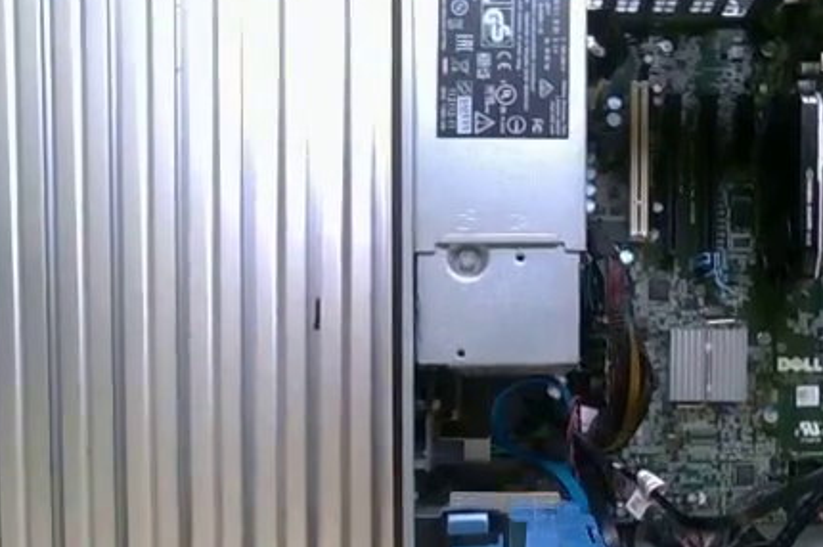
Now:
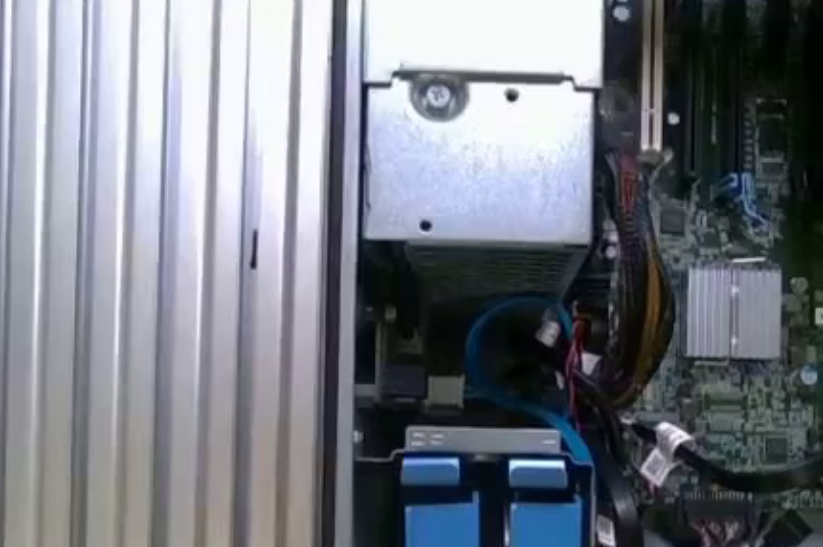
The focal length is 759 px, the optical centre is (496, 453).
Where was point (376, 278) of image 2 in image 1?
[425, 378]
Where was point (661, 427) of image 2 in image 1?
[640, 474]
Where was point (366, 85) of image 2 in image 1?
[417, 253]
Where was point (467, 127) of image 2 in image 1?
[489, 281]
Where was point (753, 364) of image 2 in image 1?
[725, 406]
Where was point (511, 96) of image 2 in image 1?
[520, 257]
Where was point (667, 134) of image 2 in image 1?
[652, 220]
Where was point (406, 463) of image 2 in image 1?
[451, 519]
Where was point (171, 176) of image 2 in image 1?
[249, 257]
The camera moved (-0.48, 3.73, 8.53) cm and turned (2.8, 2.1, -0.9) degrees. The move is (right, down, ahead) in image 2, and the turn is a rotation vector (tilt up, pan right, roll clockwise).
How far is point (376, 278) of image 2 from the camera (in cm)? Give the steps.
Match in image 1: (425, 378)
Lens distortion: small
Without the rotation = (425, 378) rotated by (-2.8, -2.1, 0.9) degrees = (398, 414)
Disparity in y = 414 - 278 = 136 px
Pixels from centre = 414 - 453 = -39 px
Depth = (focal length * move down - pixels from centre * move ahead) / disparity = (759 * 3.73 - (-39) * 8.53) / 136 = (2831.07 - (-332.67)) / 136 = 3163.74 / 136 = 23.3 cm
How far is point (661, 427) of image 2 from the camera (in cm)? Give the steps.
Match in image 1: (640, 474)
Lens distortion: small
Without the rotation = (640, 474) rotated by (-2.8, -2.1, 0.9) degrees = (611, 513)
Disparity in y = 513 - 427 = 86 px
Pixels from centre = 513 - 453 = 60 px
Depth = (focal length * move down - pixels from centre * move ahead) / disparity = (759 * 3.73 - 60 * 8.53) / 86 = (2831.07 - 511.8) / 86 = 2319.27 / 86 = 27.0 cm
